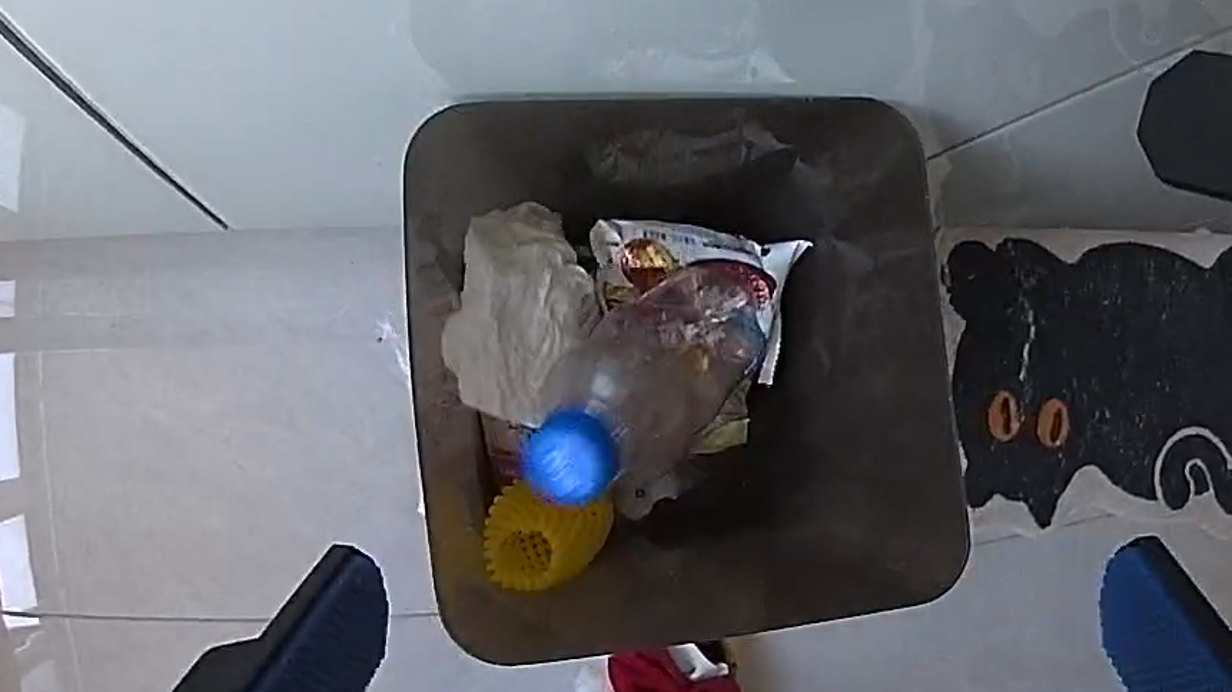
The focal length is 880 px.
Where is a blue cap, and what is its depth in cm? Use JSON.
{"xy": [571, 456], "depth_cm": 29.1}
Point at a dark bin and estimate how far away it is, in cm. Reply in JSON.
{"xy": [879, 528], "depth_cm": 36.3}
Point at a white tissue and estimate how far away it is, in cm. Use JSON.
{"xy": [521, 306], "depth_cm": 33.3}
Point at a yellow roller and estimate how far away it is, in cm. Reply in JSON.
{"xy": [543, 542], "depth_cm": 36.3}
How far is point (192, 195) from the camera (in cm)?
40.4
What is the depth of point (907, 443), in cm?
34.9
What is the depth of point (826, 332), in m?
0.409
